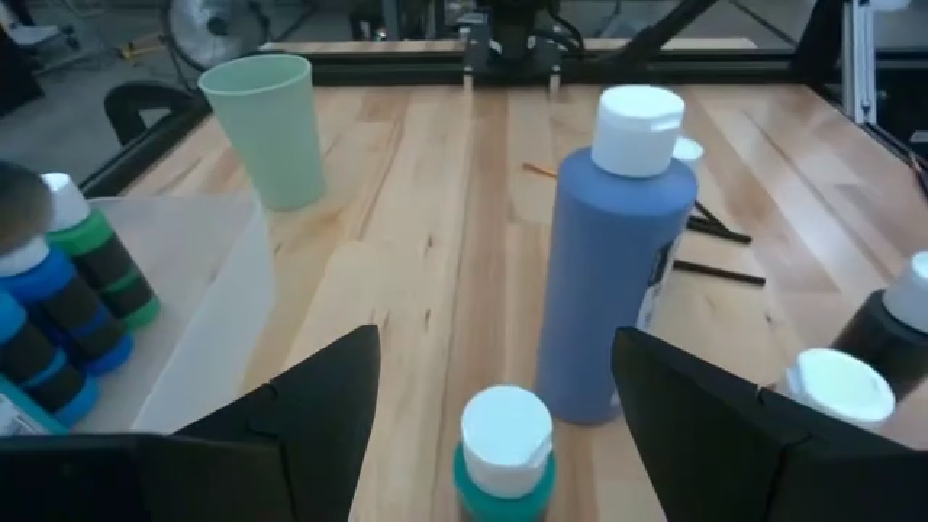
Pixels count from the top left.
If a zoomed-in crop is centered on the green bottle at (81, 234) and I want it on the blue bottle at (627, 187) instead, which way do I slide the crop, left or right?

Right

Turning the image 90 degrees clockwise, in which half would the blue bottle at (627, 187) land, top or bottom?

Bottom

If the gripper shifted slightly right, as seen from its camera, would its distance to the green bottle at (81, 234) become smaller or larger?

Larger

